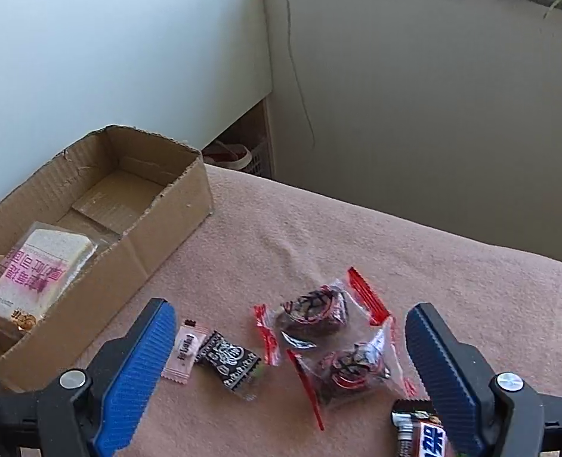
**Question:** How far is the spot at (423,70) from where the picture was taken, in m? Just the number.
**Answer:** 0.574

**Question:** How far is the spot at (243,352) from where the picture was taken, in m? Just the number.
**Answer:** 0.230

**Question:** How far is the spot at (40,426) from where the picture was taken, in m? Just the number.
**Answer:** 0.055

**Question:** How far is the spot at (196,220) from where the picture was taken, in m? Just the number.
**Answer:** 0.327

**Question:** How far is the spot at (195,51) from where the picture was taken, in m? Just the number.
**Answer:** 0.549

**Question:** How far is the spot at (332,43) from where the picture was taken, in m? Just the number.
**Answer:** 0.630

